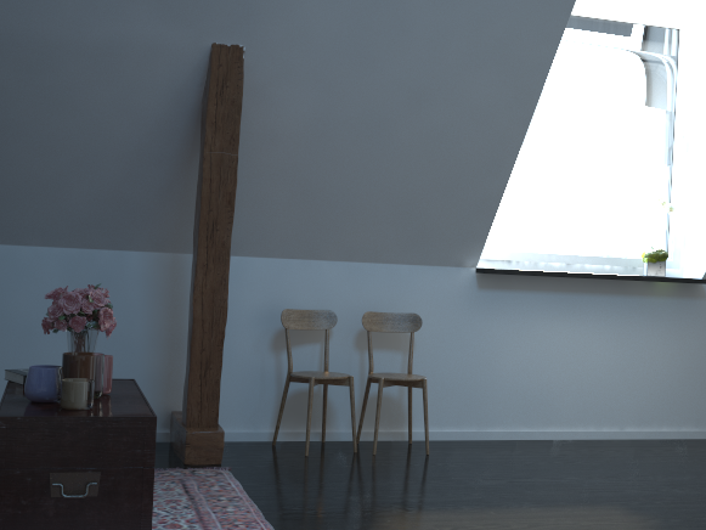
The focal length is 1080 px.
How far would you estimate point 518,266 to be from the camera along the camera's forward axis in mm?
6185

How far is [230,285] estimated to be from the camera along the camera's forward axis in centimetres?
556

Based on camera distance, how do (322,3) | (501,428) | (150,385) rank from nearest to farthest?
(322,3)
(150,385)
(501,428)

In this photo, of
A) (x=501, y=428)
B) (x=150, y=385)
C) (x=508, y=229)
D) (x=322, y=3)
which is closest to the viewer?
(x=322, y=3)

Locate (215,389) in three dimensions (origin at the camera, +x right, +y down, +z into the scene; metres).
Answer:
(-0.63, 0.57, 5.01)

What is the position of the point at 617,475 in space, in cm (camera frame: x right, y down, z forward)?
(125, 100, 502)

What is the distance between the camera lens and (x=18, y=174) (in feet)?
16.5

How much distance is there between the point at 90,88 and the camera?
4.78 metres

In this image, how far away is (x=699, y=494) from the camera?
184 inches

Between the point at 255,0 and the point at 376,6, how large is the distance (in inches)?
20.7

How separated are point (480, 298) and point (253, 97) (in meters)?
1.78

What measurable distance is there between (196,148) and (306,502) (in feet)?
5.87

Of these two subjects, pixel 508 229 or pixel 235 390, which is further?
pixel 508 229

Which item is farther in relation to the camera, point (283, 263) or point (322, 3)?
point (283, 263)

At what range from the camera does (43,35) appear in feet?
15.0

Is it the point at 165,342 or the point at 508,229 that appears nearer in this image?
the point at 165,342

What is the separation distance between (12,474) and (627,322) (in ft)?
13.4

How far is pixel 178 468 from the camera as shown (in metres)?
4.78

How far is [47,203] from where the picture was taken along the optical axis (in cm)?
516

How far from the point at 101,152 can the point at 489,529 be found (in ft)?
8.12

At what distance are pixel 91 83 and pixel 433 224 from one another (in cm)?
187

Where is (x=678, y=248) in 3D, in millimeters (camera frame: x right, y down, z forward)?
(1981, -100, 6452)

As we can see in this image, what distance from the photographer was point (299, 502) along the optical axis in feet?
13.9
